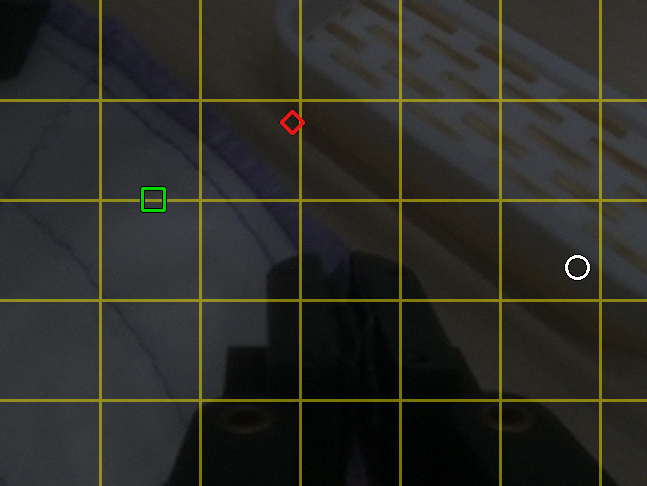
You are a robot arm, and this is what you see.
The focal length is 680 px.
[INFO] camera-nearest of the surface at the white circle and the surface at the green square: The surface at the green square.
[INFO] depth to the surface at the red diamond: 22.3 cm.
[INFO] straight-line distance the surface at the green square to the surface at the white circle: 10.7 cm.
